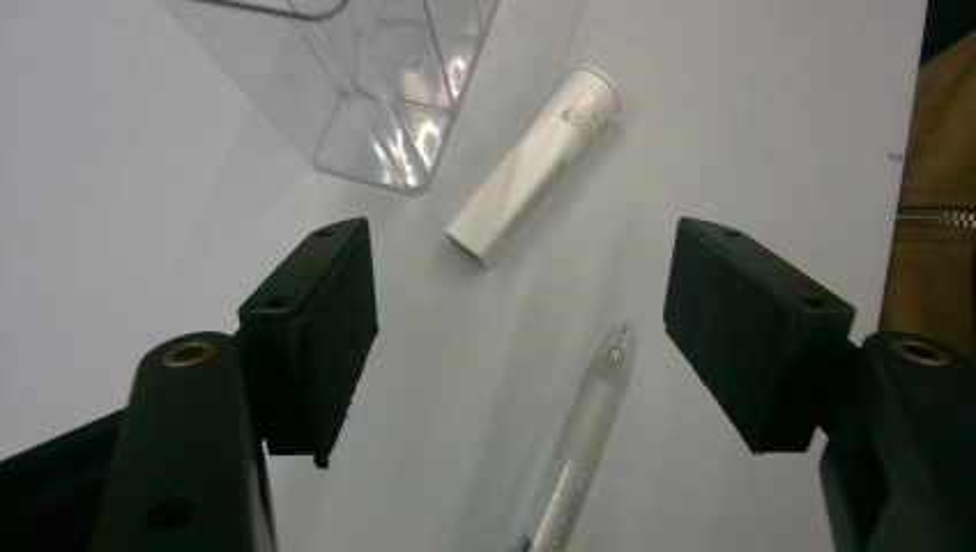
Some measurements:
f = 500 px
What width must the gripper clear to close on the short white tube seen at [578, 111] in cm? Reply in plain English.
roughly 1.9 cm

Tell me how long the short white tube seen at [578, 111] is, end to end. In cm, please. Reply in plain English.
It's about 8.8 cm long.

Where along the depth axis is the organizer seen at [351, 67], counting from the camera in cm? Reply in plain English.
14.1 cm.

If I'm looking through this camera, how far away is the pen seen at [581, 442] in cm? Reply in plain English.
Depth: 18.7 cm.

